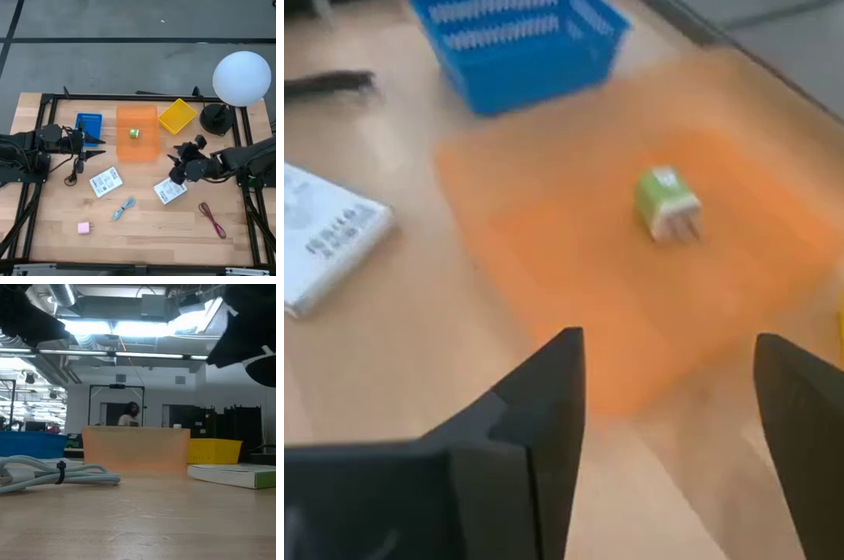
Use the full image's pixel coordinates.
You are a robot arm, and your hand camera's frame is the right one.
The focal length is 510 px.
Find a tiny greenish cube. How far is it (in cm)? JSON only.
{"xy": [666, 203], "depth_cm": 33.2}
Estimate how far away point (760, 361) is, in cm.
9.8
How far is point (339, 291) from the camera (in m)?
0.301
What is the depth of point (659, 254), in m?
0.349
